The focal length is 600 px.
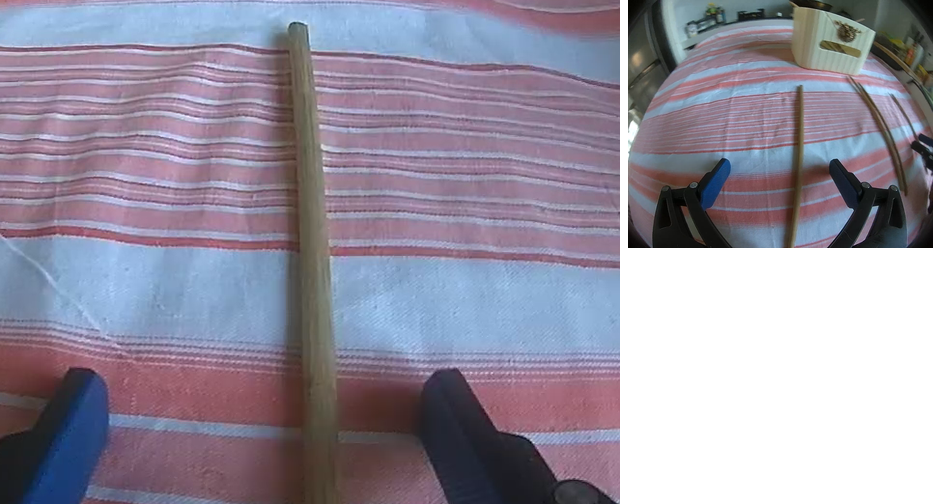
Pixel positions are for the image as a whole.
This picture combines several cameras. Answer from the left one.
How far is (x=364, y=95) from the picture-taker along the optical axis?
0.181 meters

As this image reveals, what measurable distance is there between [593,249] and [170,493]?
122 millimetres

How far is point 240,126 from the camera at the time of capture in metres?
0.170

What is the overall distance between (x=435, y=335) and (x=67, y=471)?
0.276 ft

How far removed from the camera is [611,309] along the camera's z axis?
0.458 ft

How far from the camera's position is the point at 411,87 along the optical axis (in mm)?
184

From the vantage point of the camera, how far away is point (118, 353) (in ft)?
0.412

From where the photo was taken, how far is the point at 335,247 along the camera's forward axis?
146mm

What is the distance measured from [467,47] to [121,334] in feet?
0.499

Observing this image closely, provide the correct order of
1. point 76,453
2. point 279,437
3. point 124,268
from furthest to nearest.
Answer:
point 124,268 → point 279,437 → point 76,453

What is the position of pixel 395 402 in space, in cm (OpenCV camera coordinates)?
(1.9, 3.2, 12.4)

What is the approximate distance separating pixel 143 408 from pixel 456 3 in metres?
0.187

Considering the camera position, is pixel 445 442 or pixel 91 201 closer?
pixel 445 442

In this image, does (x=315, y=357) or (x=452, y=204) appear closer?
(x=315, y=357)

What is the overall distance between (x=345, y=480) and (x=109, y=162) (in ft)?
0.347

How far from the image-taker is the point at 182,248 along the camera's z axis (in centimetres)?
14.3

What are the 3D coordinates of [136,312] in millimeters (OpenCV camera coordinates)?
(-40, 14, 132)

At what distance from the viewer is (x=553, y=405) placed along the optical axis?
125 millimetres

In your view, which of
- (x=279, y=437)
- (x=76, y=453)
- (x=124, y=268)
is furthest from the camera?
(x=124, y=268)

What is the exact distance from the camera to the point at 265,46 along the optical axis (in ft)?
0.633

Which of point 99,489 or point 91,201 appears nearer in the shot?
point 99,489

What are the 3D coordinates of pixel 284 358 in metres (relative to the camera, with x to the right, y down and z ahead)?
(-0.005, 0.023, 0.129)

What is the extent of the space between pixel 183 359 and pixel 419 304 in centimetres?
5.6
